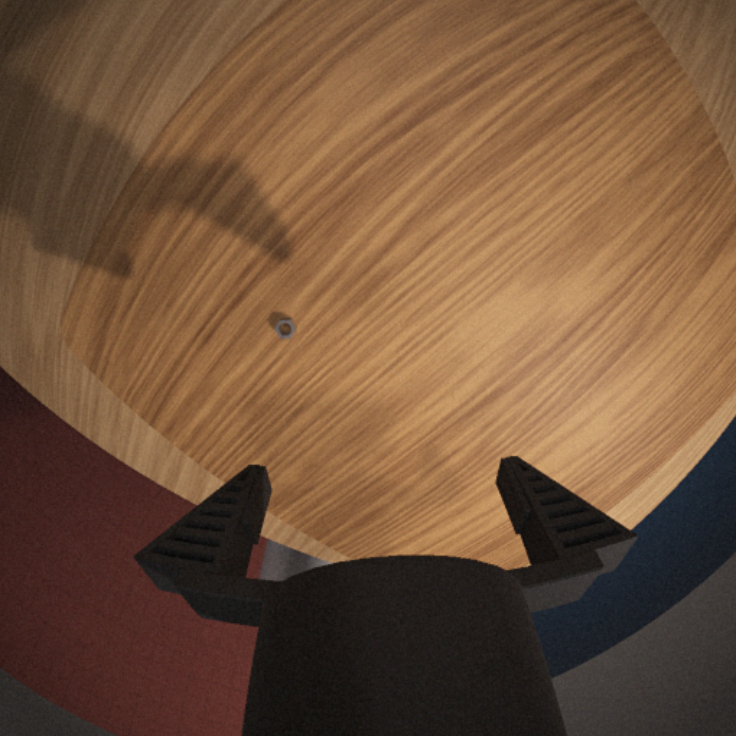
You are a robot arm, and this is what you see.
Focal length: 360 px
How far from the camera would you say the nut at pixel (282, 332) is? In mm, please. 180mm from the camera.
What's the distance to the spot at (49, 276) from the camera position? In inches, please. Estimated at 6.4in.
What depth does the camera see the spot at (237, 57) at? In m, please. 0.118m.
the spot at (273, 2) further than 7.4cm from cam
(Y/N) Y
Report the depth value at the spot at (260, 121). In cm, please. Maybe 13.5cm.
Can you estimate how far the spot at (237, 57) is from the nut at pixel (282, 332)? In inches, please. They're about 5.8in apart.
